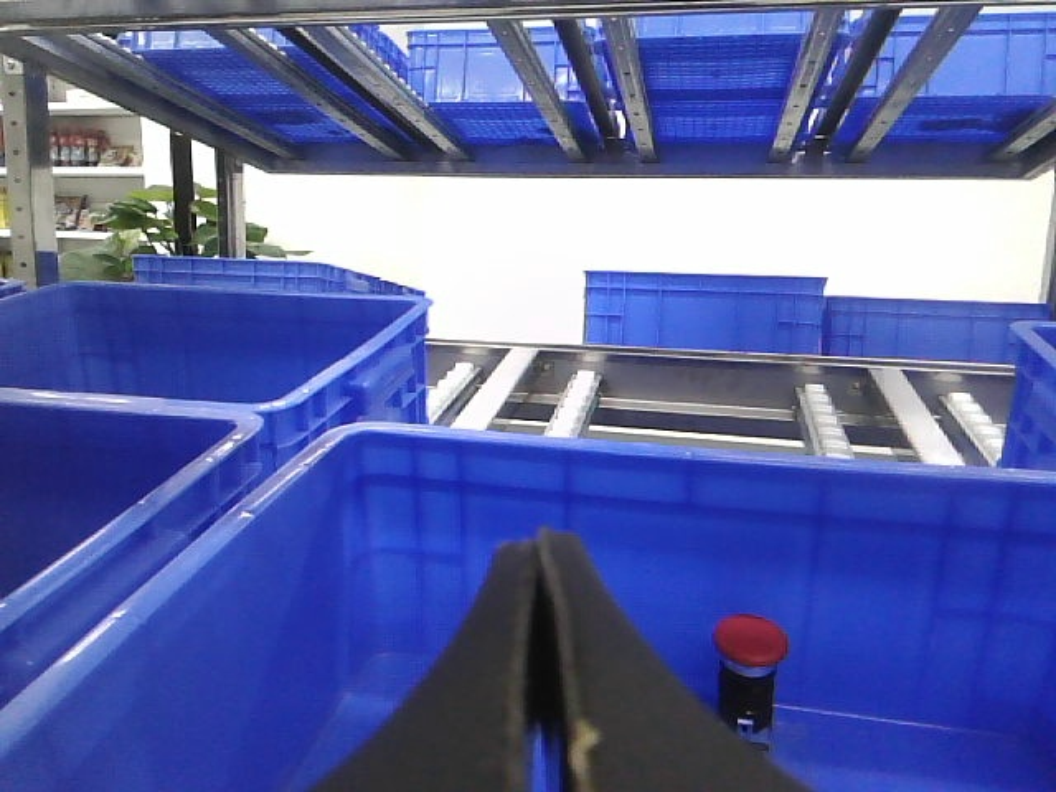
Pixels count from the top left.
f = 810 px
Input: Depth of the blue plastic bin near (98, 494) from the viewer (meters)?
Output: 0.543
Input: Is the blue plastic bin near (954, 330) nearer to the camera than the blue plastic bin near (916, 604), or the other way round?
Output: blue plastic bin near (916, 604)
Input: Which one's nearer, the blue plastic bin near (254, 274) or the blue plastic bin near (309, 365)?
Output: blue plastic bin near (309, 365)
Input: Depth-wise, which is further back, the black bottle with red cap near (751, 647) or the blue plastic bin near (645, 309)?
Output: blue plastic bin
